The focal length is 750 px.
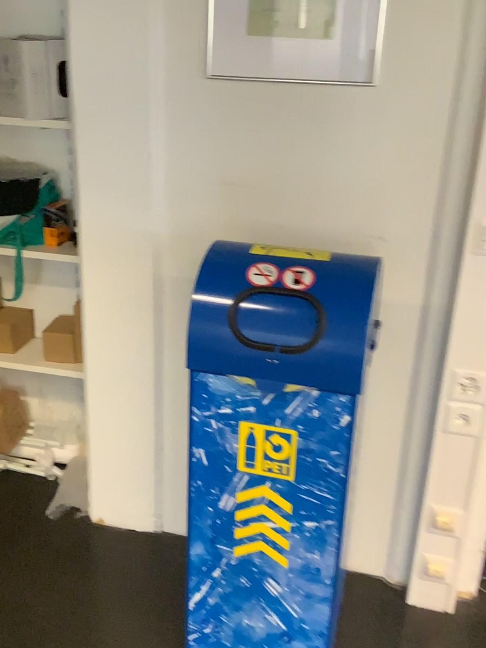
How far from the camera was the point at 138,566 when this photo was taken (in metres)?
2.26

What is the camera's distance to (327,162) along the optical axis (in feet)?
6.09

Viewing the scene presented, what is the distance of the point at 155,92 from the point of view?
1.87 m

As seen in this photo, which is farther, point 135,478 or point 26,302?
point 26,302

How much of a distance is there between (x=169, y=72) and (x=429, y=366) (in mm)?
1006

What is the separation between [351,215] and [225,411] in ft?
2.03

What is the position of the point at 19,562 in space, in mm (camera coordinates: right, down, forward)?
(-675, 720, 2240)

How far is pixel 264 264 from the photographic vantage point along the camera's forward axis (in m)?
1.58

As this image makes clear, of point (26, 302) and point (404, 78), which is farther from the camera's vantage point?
point (26, 302)

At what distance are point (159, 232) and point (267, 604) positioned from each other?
3.22ft

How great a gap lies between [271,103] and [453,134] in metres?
0.44

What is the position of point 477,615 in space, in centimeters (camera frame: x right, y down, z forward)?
(67, 82, 216)

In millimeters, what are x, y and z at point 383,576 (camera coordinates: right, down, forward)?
(415, 746, 2238)

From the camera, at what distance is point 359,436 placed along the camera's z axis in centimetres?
211

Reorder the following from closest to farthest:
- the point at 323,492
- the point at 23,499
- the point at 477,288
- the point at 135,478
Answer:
1. the point at 323,492
2. the point at 477,288
3. the point at 135,478
4. the point at 23,499

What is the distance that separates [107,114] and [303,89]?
51 cm

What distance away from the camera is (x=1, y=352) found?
2.50 meters

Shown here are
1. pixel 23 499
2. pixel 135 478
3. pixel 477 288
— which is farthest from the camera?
pixel 23 499

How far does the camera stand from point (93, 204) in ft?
6.59

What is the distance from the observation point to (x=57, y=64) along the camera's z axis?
2.17m

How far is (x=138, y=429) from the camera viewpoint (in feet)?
7.39

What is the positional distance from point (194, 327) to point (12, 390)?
4.54 feet
